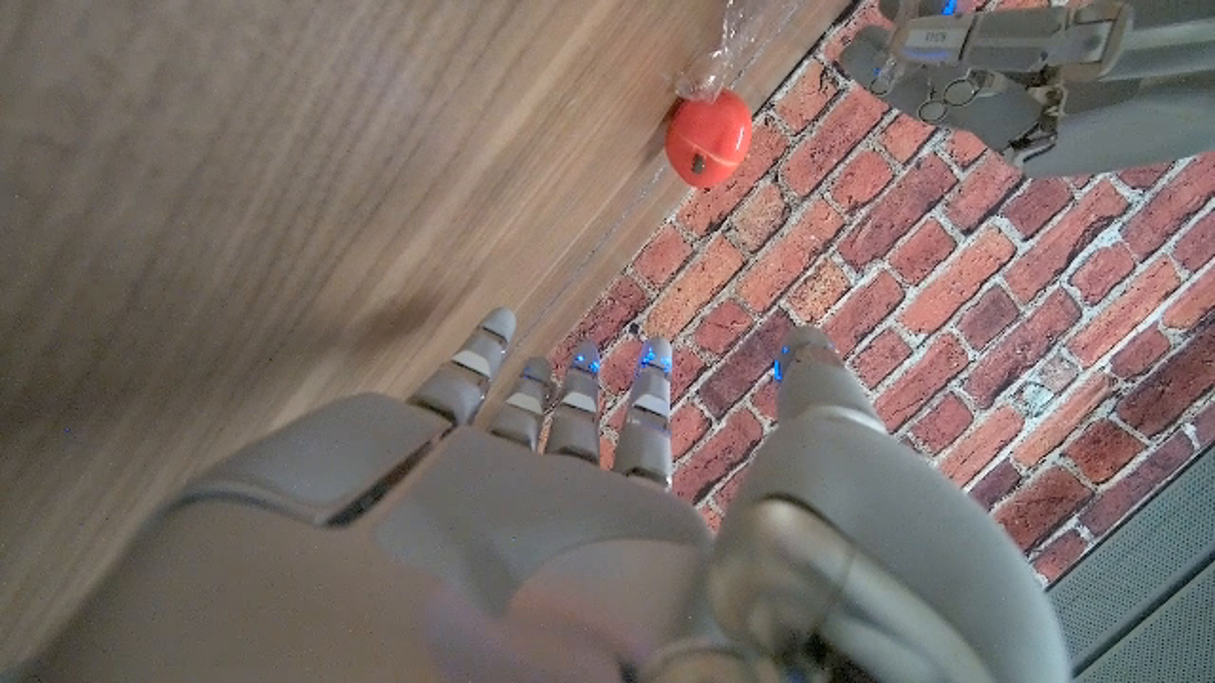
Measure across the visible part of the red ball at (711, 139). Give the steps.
Actual size ~ 5.4 cm
Edge pixels: (667, 139), (748, 139)
Size in the image = 748 - 667 = 81 px
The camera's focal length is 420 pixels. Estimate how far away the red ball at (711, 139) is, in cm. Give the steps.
Distance = focal length * actual size / size in the image = 420 * 5.4 / 81 = 28.0 cm
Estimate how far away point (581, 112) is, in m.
0.185
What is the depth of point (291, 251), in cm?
11.0
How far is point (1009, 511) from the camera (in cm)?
67.5
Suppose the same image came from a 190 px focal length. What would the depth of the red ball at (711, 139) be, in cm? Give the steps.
Distance = focal length * actual size / size in the image = 190 * 5.4 / 81 = 12.7 cm
